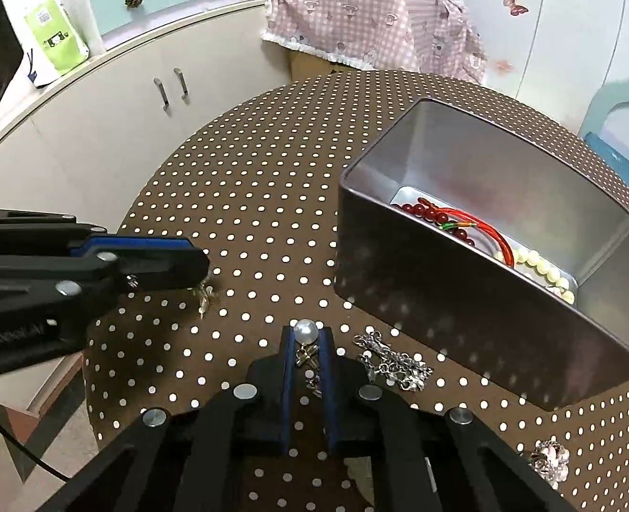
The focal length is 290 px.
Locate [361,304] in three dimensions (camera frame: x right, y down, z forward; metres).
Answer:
(0.022, 0.022, 0.134)

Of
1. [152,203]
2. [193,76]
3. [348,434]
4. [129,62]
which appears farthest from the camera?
[193,76]

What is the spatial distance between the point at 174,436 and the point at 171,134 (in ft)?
2.922

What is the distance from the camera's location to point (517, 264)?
0.144m

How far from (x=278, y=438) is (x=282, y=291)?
8.6cm

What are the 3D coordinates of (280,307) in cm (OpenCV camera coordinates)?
(-1.6, 2.5, 14.0)

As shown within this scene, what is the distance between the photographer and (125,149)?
640mm

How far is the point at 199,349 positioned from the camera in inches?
5.00

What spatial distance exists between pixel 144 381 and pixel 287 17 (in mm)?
1083

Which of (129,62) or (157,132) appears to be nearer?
(129,62)

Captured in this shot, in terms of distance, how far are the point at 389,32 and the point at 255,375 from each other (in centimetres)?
89.2

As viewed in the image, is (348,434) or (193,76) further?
(193,76)

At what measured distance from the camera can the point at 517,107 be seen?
0.946 feet

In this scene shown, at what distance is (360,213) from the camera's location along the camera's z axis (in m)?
0.092

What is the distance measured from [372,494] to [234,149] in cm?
24.1

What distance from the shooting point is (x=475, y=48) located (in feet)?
2.752

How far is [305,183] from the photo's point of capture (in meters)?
0.192

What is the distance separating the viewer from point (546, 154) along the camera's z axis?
107 millimetres

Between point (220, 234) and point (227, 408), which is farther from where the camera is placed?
point (220, 234)

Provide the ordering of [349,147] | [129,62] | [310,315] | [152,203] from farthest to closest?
[129,62] > [349,147] > [152,203] > [310,315]

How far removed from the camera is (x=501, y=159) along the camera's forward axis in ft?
0.419

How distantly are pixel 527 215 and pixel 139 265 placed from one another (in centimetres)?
19.6

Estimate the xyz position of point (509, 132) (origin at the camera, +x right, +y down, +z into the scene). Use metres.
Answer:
(0.099, -0.063, 0.115)
